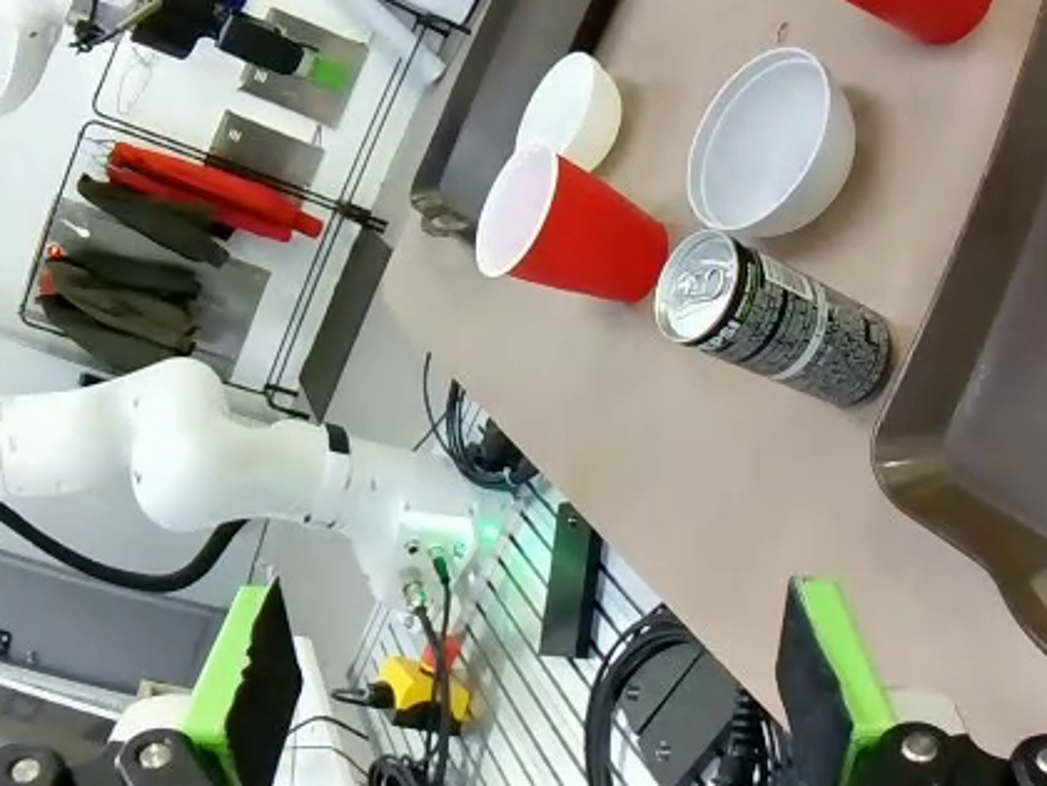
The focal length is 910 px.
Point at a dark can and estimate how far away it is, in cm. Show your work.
Location: (774, 320)
Opposite edges: (755, 373), (798, 272)
Apparent size = sqrt((798 - 755)^2 + (373 - 272)^2) = 110 px
Physical size ≈ 4.9 cm
Depth = focal length * physical size / apparent size = 910 * 4.9 / 110 = 40.5 cm
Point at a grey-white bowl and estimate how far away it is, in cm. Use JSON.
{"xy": [774, 135], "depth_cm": 52.8}
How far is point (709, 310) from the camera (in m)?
0.374
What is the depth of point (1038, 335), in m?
0.345
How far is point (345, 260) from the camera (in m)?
4.448
